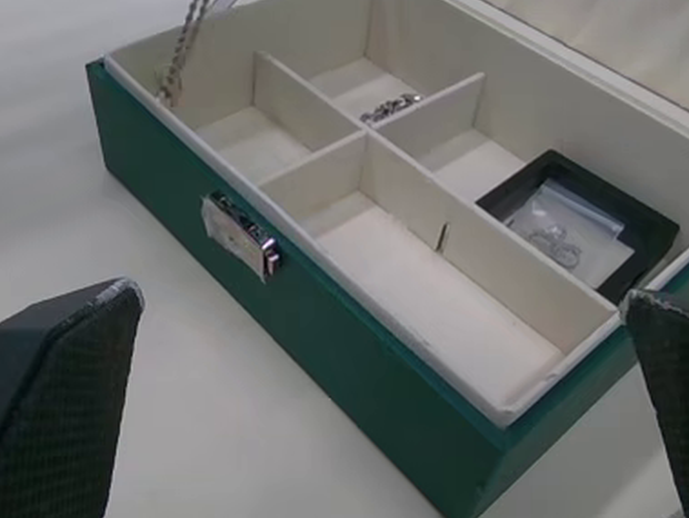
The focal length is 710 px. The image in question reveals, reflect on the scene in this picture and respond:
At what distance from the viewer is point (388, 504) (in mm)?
238

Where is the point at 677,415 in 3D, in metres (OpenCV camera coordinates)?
(0.043, 0.020, 0.093)

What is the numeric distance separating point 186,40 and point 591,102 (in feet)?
0.601

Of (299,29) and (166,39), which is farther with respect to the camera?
(299,29)

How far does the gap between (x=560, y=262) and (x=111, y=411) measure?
0.815 ft

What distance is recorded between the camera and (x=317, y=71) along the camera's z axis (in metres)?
0.380

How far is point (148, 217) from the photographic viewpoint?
0.314 meters

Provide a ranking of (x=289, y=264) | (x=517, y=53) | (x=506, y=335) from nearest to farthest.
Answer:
(x=289, y=264) < (x=506, y=335) < (x=517, y=53)

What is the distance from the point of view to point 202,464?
0.239m

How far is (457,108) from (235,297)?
14.9 cm

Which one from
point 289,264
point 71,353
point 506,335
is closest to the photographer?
point 71,353

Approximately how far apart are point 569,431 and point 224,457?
126 millimetres

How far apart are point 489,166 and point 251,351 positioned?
16.0 centimetres

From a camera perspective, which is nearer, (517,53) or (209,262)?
(209,262)

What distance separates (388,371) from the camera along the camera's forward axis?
0.735 ft

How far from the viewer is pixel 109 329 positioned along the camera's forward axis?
89mm

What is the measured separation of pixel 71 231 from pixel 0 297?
4.2 centimetres

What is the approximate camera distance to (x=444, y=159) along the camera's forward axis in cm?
35.6

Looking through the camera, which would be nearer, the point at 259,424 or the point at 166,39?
the point at 259,424

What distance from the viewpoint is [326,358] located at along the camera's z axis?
0.252 meters

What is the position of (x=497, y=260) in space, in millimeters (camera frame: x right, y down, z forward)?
(62, 1, 291)

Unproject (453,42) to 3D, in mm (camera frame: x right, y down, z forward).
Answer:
(55, -109, 358)

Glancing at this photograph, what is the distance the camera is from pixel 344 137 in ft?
1.086
